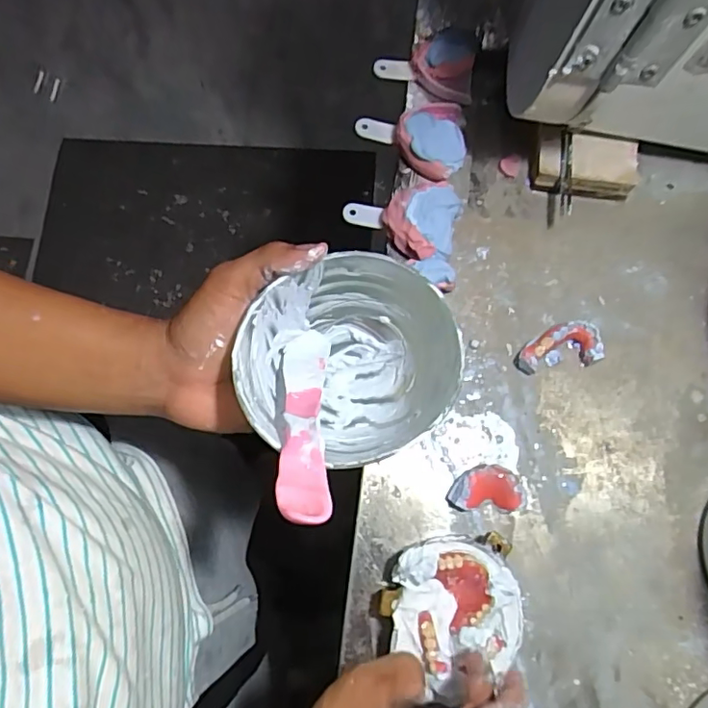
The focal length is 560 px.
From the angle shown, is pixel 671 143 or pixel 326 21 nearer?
pixel 671 143

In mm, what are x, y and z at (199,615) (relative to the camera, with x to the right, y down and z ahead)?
(-106, 179, 382)

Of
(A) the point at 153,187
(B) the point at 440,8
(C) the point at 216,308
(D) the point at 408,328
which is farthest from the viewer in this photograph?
(A) the point at 153,187

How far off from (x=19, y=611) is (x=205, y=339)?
0.161m

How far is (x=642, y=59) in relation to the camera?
0.337 m

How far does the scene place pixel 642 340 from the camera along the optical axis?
473mm

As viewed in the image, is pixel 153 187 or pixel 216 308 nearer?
pixel 216 308

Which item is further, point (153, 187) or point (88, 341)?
point (153, 187)

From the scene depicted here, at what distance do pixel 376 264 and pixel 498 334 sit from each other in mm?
175

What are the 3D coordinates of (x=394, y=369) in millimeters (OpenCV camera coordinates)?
(29, 11, 396)

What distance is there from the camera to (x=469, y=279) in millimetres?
486

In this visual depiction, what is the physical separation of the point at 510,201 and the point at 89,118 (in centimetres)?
152.8

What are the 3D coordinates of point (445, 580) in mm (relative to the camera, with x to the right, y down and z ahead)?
(67, 165, 405)

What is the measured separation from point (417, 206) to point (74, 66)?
5.321ft

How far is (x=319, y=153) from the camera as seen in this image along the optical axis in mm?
1451

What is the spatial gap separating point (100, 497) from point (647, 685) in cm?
40.2

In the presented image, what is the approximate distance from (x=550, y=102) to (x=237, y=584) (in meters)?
0.449

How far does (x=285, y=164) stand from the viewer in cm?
145.7

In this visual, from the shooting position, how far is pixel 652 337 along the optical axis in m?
0.475

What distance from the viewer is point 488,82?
529 millimetres

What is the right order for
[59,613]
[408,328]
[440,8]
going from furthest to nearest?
[440,8], [408,328], [59,613]

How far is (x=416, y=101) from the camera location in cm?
53.7

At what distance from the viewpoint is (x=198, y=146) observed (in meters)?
1.476
